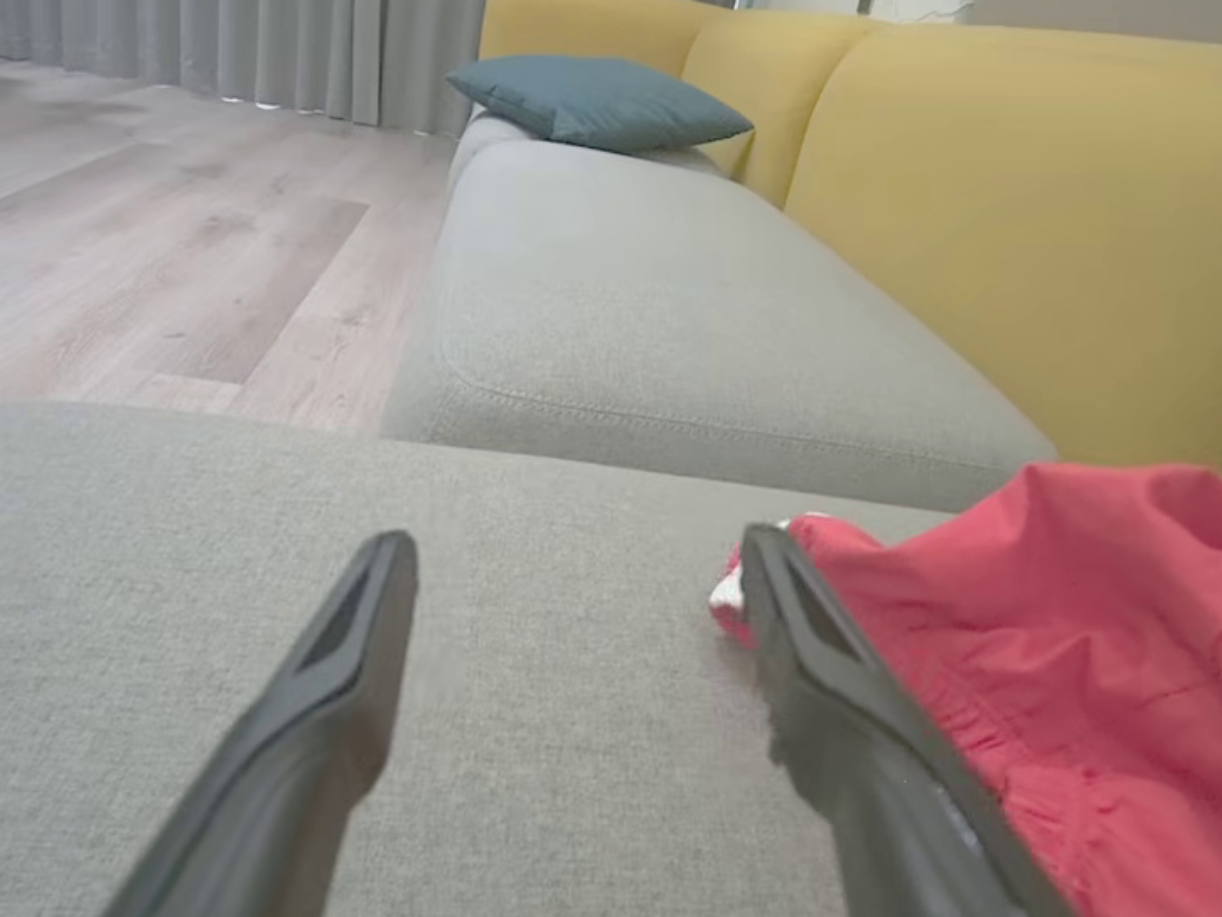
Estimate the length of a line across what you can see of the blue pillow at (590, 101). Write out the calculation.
Actual size ≈ 62.7 cm
Opposite edges: (453, 84), (749, 121)
Apparent size = √((749 − 453)² + (121 − 84)²) = 298 px
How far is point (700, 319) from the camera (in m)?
0.70
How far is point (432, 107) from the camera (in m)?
3.45
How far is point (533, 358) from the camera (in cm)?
61.5
